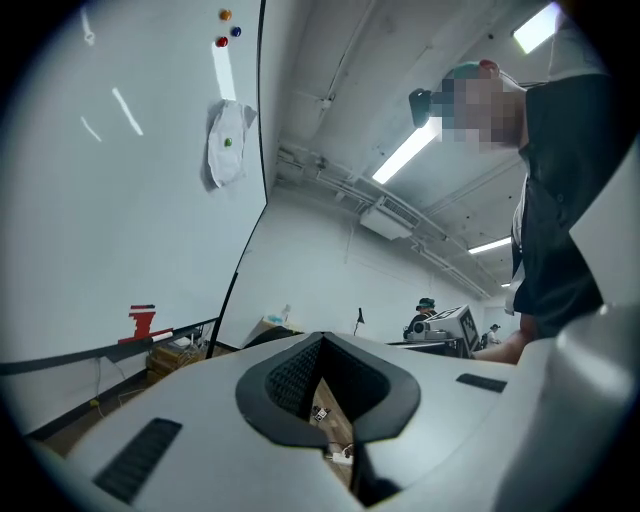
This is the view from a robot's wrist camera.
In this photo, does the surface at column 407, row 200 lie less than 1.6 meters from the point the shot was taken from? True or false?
False.
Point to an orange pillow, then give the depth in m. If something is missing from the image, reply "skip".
skip
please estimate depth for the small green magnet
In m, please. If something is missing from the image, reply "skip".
0.39 meters.
